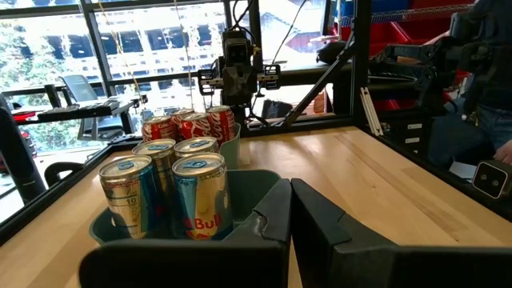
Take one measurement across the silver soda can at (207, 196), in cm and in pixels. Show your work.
Actual size ≈ 5.1 cm
Edge pixels: (176, 196), (229, 196)
Size in the image = 229 - 176 = 53 px
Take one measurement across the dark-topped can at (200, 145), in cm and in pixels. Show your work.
Actual size ≈ 5.0 cm
Edge pixels: (175, 150), (217, 143)
Size in the image = √((217 - 175)² + (150 - 143)²) = 43 px
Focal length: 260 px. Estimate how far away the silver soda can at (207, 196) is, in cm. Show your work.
Depth = focal length × actual size / size in the image = 260 × 5.1 / 53 = 25.0 cm
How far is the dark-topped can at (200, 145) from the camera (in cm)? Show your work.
Depth = focal length × actual size / size in the image = 260 × 5.0 / 43 = 30.2 cm
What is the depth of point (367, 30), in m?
0.72
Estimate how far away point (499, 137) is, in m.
0.67
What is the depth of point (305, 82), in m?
1.10
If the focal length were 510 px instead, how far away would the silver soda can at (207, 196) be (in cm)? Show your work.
Depth = focal length × actual size / size in the image = 510 × 5.1 / 53 = 49.1 cm
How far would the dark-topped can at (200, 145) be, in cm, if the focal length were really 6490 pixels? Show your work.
Depth = focal length × actual size / size in the image = 6490 × 5.0 / 43 = 754.7 cm
